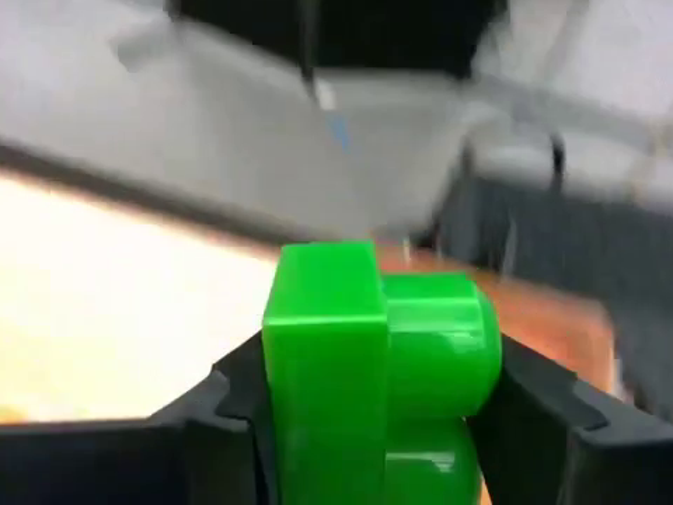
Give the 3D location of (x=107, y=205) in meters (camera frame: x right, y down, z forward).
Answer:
(-0.205, -0.042, 0.406)

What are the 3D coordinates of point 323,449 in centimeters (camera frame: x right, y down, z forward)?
(-0.2, 3.2, 7.3)

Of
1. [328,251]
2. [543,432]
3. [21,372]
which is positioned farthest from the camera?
[21,372]

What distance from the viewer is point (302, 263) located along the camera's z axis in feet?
0.28

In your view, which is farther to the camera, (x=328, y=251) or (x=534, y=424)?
(x=328, y=251)

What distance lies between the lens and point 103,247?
15.27 inches

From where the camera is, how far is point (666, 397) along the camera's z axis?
0.36 metres

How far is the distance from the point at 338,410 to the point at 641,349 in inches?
16.26

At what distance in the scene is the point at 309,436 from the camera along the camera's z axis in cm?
7.2

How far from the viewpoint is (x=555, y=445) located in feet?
0.20

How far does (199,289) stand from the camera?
378 millimetres

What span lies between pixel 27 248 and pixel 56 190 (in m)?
0.06

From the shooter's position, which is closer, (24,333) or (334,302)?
(334,302)

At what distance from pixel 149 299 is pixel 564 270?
375 millimetres

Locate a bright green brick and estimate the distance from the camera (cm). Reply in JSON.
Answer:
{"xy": [370, 368], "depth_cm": 6.9}

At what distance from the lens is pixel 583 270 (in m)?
0.43

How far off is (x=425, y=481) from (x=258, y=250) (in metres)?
0.33

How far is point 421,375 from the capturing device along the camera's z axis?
0.08 m
